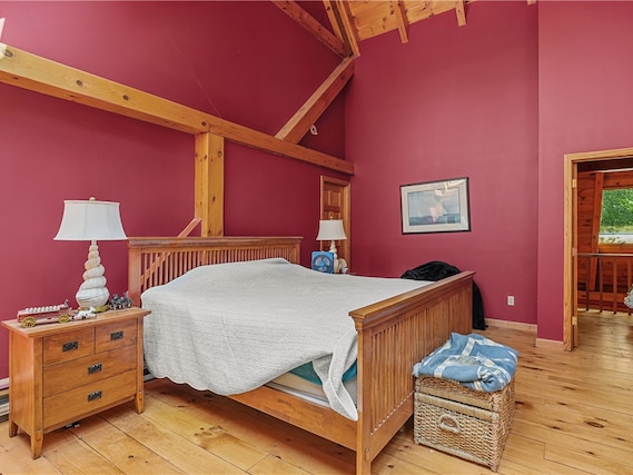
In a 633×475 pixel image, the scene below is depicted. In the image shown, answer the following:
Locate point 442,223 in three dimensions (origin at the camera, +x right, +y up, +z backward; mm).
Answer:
(1657, 189, -4601)

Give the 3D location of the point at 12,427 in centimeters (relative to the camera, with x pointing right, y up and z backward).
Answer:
(-168, -106, -204)

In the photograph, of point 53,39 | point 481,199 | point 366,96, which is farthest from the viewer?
point 366,96

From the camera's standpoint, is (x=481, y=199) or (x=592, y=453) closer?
(x=592, y=453)

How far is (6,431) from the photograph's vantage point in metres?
2.10

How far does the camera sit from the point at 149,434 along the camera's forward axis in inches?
80.1

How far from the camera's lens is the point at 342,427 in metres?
1.57

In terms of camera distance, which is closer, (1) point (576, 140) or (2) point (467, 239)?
(1) point (576, 140)

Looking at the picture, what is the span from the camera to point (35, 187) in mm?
2466

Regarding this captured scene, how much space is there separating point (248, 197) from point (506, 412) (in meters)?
3.02

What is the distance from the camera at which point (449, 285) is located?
2.45 m

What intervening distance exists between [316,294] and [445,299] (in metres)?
0.90

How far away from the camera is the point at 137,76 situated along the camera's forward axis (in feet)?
9.82

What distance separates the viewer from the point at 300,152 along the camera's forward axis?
4.44 metres

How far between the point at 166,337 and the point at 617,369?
349 cm

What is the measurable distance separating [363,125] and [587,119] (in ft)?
9.33

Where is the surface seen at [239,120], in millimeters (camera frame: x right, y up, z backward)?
(-823, 1262, -3870)

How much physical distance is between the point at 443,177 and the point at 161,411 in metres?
3.99

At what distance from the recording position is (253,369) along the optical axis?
185 centimetres

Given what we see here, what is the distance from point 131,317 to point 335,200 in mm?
3528

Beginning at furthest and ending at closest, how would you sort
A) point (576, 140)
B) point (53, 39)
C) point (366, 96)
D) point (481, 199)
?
point (366, 96) > point (481, 199) > point (576, 140) > point (53, 39)

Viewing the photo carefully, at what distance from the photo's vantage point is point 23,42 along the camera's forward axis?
7.81 ft

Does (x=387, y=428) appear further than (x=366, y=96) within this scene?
No
